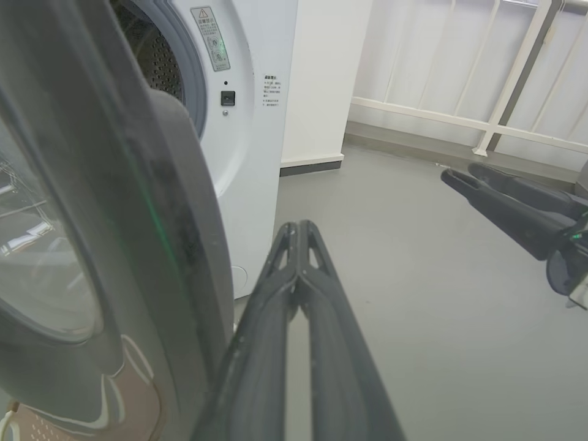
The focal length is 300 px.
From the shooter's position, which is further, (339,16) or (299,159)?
(299,159)

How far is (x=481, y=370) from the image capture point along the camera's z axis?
65.7 centimetres

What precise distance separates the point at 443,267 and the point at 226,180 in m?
0.752

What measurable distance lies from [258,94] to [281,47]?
77mm

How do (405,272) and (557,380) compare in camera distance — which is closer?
(557,380)

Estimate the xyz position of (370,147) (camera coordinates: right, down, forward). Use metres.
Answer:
(0.449, -0.433, 1.754)

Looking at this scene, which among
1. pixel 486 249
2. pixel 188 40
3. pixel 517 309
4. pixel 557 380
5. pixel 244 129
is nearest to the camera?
pixel 188 40

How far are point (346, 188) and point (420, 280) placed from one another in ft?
1.765

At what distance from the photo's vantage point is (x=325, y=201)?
1.193m

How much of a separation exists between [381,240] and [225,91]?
2.435ft

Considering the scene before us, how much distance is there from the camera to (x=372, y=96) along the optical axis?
1901 mm

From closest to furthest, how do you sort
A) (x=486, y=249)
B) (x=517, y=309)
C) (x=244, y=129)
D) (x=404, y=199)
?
(x=244, y=129)
(x=517, y=309)
(x=486, y=249)
(x=404, y=199)

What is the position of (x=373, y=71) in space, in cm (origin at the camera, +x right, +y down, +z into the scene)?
(48.4, -91.3, 179.3)

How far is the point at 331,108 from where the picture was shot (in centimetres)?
128.5

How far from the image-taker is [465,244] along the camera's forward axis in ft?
3.434

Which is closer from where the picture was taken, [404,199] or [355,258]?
[355,258]

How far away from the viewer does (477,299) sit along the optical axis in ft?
2.744

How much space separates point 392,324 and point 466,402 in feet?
0.695

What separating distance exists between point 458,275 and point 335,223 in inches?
16.81

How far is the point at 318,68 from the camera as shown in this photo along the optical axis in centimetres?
114.3

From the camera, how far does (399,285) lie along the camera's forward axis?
85.1 centimetres

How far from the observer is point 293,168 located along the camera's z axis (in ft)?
4.448

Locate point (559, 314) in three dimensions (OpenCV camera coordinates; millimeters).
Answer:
(744, 266, 796)
